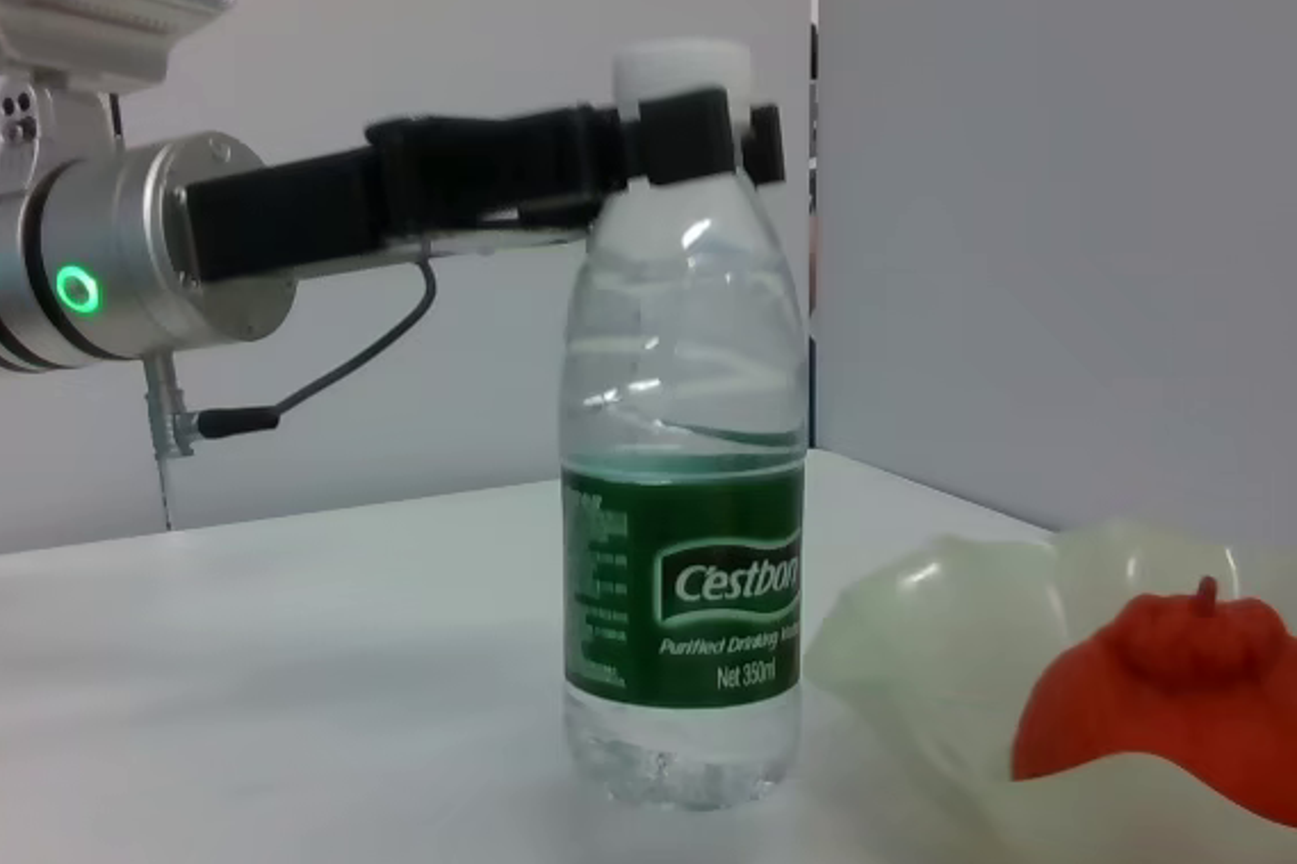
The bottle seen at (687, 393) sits 32 centimetres from the camera.
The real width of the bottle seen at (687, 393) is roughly 6 centimetres.
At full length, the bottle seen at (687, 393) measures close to 15 centimetres.
